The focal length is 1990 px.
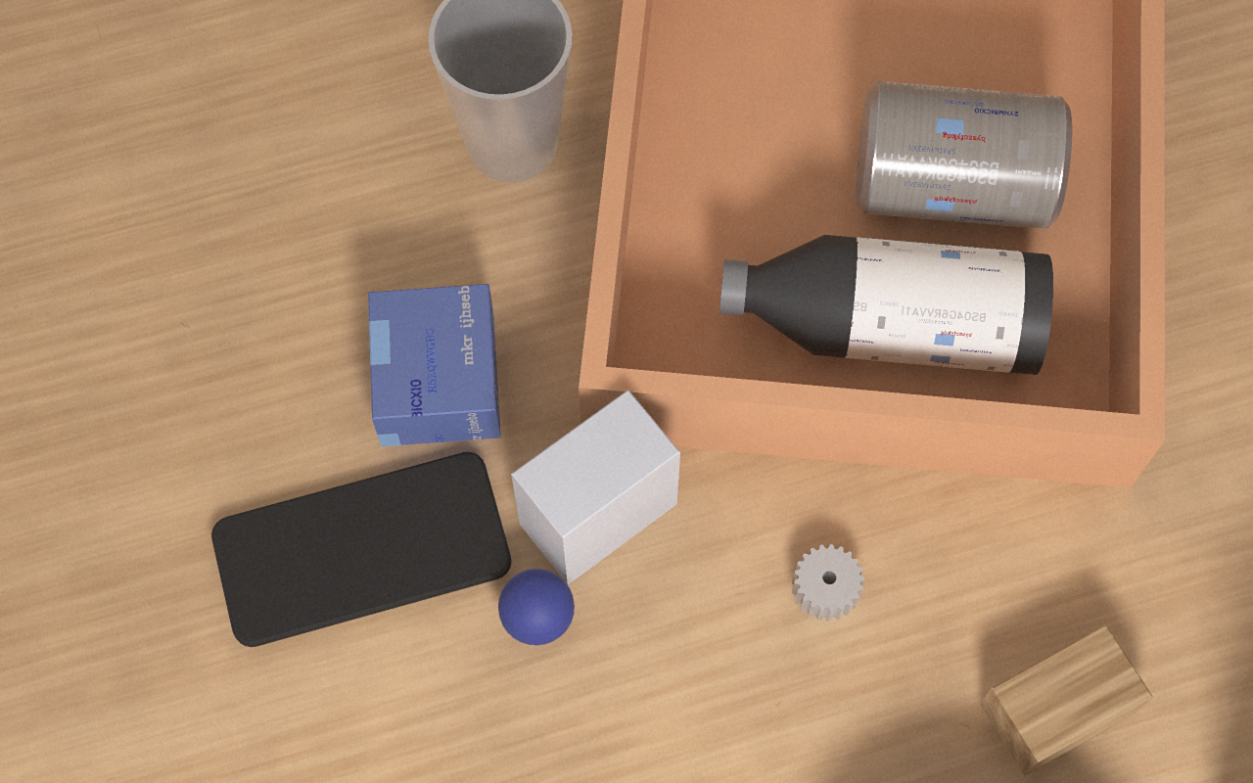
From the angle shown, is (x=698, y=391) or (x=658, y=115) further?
(x=658, y=115)

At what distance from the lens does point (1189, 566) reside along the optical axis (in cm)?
106.5

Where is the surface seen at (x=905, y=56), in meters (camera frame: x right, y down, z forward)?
(0.166, -0.199, 1.177)

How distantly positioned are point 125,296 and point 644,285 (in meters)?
0.29

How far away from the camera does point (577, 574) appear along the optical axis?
105.5 cm

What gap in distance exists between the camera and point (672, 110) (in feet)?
3.82

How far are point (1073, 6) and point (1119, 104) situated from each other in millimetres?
82

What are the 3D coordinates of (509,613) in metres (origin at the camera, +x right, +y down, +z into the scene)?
(-0.060, 0.114, 1.022)

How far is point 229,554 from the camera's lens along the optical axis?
106.0 cm

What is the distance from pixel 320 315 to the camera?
3.674ft

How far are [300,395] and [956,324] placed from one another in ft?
1.19

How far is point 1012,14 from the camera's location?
3.898ft

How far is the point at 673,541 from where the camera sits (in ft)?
3.51

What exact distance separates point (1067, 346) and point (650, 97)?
0.28m

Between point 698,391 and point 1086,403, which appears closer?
point 698,391

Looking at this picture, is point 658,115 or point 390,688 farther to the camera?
point 658,115

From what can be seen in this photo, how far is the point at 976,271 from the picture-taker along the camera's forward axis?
1.05 metres
